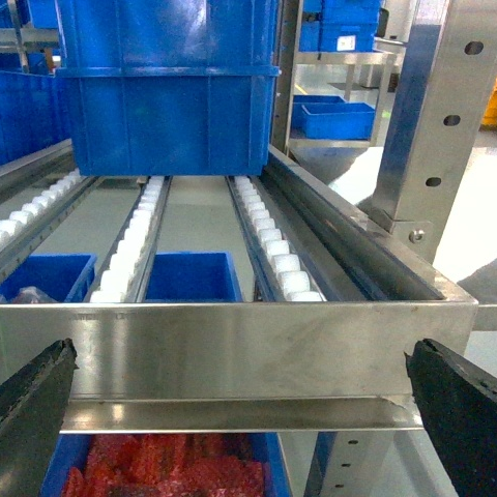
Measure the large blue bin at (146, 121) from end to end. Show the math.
Real span ≈ 31.7 cm
Opposite edges: (71, 122), (270, 120)
Span in pixels = √((270 - 71)² + (122 - 120)²) = 199 px
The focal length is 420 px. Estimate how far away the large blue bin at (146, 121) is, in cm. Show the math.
Distance = focal length · real span / span in pixels = 420 · 31.7 / 199 = 66.9 cm
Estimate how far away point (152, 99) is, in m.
0.642
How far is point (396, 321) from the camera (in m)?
0.239
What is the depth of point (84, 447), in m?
0.731
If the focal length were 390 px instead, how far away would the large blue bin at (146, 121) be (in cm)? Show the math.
Distance = focal length · real span / span in pixels = 390 · 31.7 / 199 = 62.1 cm
